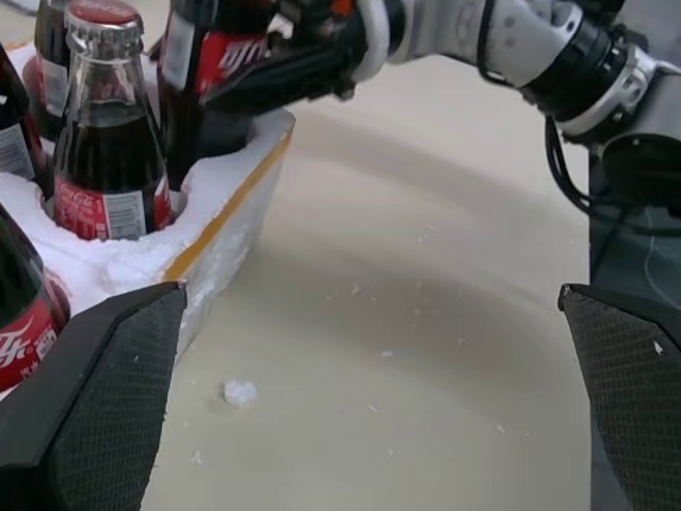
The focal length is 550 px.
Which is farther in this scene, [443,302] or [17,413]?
[443,302]

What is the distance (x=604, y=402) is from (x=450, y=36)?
0.954 feet

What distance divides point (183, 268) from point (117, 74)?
0.085m

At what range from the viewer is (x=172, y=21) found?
0.272 metres

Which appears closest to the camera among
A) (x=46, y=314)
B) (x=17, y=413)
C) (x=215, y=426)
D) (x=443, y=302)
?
(x=17, y=413)

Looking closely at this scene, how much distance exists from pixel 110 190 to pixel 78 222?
25 millimetres

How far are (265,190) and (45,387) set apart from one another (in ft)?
0.893

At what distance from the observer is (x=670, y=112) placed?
0.332 metres

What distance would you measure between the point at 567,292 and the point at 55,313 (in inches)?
6.92

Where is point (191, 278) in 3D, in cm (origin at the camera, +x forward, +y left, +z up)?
(26.2, 7.2, -1.1)

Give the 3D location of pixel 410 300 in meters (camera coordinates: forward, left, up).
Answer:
(0.383, -0.048, -0.031)

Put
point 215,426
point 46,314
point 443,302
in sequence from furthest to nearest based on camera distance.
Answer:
point 443,302
point 215,426
point 46,314

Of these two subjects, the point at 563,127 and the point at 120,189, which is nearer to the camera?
the point at 120,189

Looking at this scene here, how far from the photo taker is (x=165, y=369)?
9.0 cm

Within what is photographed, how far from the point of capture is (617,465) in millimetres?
85

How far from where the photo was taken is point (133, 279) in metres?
0.217

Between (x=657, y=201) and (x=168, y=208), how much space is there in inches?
11.95

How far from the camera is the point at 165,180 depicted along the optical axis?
0.818ft

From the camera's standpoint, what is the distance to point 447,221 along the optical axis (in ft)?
1.511

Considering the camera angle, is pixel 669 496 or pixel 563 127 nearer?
pixel 669 496

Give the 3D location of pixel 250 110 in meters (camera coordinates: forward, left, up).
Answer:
(0.283, 0.047, 0.075)

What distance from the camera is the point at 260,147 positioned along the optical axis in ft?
1.000

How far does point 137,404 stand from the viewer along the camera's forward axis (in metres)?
0.076
